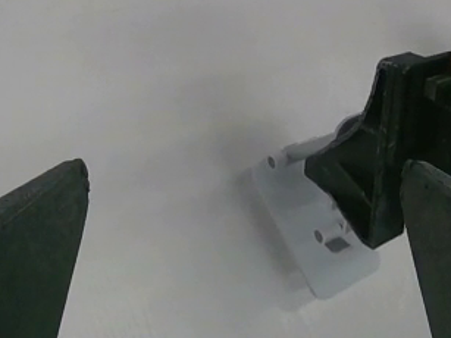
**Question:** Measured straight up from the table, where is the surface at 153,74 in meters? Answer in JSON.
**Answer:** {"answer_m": 0.000}

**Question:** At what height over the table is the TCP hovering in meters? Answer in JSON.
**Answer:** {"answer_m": 0.279}

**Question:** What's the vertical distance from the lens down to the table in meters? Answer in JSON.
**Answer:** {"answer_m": 0.412}

